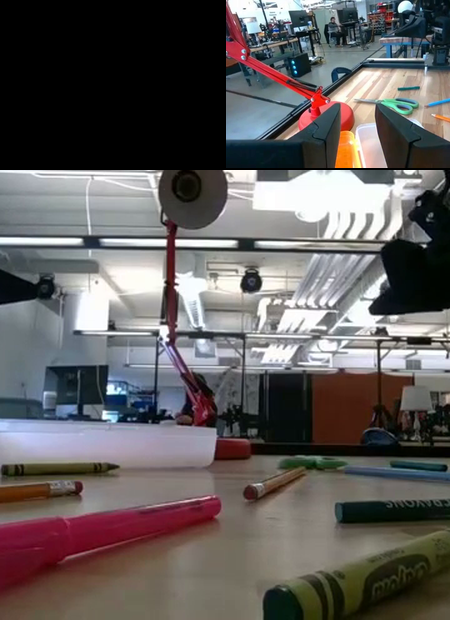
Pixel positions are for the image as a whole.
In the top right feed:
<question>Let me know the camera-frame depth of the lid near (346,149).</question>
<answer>1.0 ft</answer>
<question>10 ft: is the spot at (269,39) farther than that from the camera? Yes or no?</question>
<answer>yes</answer>
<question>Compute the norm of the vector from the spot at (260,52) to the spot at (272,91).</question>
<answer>3.7 ft</answer>
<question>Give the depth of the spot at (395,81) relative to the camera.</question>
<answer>2.0 ft</answer>
